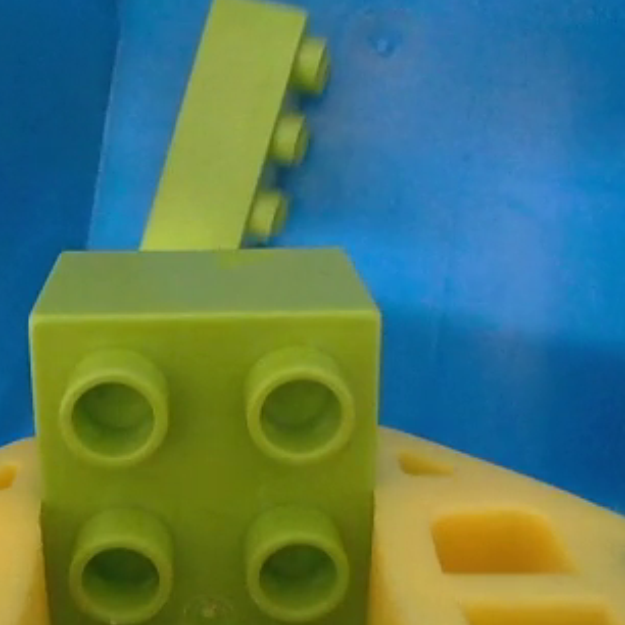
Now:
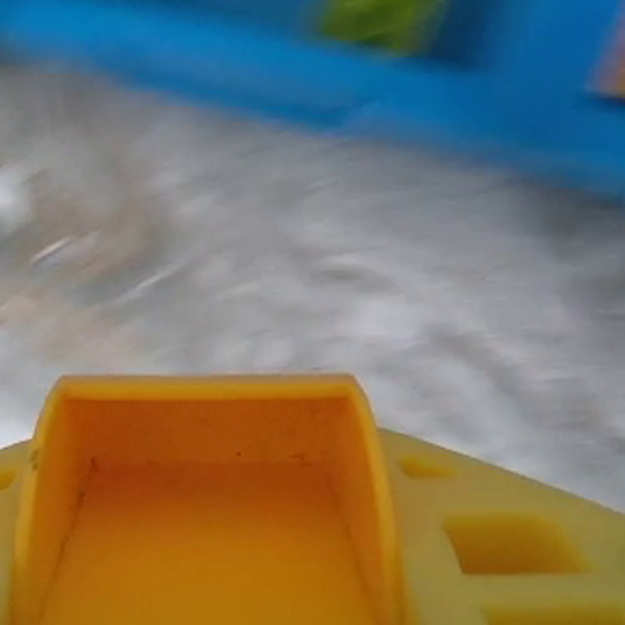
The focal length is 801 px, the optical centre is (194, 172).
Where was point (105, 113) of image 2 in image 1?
hidden
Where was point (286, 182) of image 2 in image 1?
hidden
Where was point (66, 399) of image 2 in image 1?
moved
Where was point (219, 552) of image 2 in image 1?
moved
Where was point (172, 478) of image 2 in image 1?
moved
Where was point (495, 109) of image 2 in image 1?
out of view
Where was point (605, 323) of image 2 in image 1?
out of view
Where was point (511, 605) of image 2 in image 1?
on the gripper
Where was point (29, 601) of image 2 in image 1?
on the gripper
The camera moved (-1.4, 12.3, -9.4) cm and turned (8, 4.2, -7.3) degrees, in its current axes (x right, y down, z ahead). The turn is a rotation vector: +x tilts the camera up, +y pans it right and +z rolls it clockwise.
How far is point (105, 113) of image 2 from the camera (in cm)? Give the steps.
In image 1: hidden, so can't triangulate
Depth by eye: about 27.1 cm
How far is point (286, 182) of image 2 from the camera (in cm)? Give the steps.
In image 1: hidden, so can't triangulate
Depth by eye: about 25.9 cm
